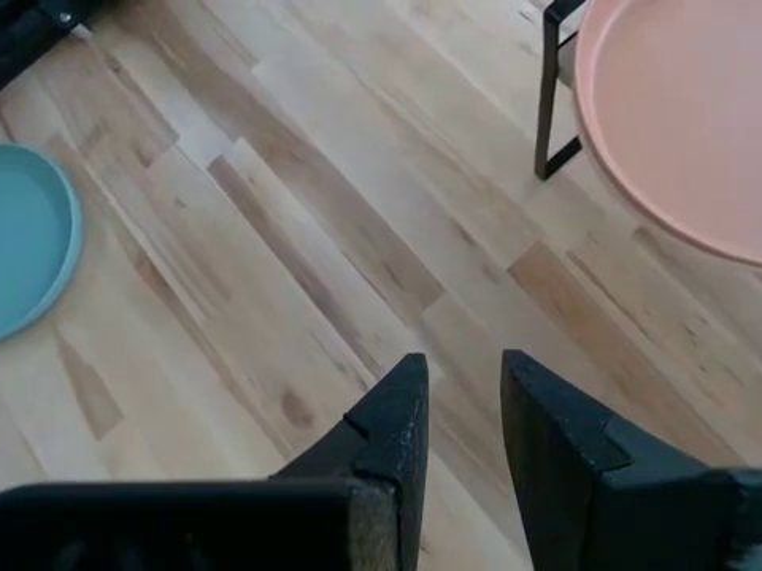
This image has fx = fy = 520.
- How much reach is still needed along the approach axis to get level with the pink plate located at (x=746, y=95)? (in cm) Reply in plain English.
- Measured along the approach axis, the fingertips are short of the pink plate located at (x=746, y=95) by 18.2 cm.
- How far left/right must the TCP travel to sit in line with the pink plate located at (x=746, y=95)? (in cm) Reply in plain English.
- The side offset from the fingertips to the pink plate located at (x=746, y=95) works out to 15.7 cm to the right.
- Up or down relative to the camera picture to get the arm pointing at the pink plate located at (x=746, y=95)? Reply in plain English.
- In image space, the end effector points at the pink plate located at (x=746, y=95) after moving up.
